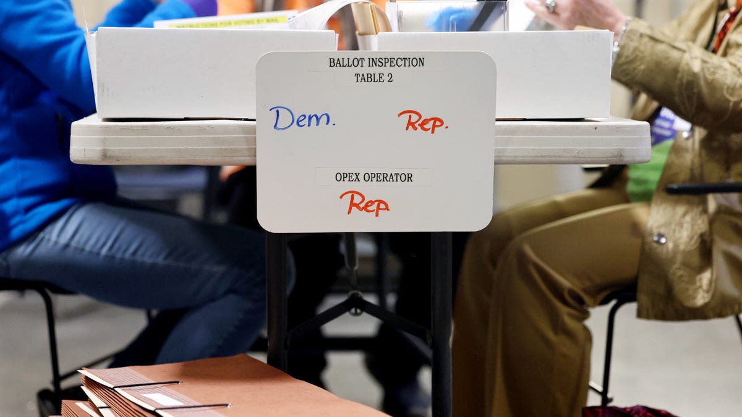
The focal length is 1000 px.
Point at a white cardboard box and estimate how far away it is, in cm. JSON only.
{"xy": [185, 70], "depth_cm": 124.7}
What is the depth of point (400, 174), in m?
1.225
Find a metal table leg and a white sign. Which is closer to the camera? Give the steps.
Metal table leg: at (276, 299), depth ≈ 151.1 cm
White sign: at (374, 140), depth ≈ 121.8 cm
Comparison: 121.8 < 151.1
Closer to the camera: white sign
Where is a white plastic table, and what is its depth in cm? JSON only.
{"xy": [243, 141], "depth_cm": 121.9}
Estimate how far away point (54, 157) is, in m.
1.818
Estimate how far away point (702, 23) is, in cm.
213.4
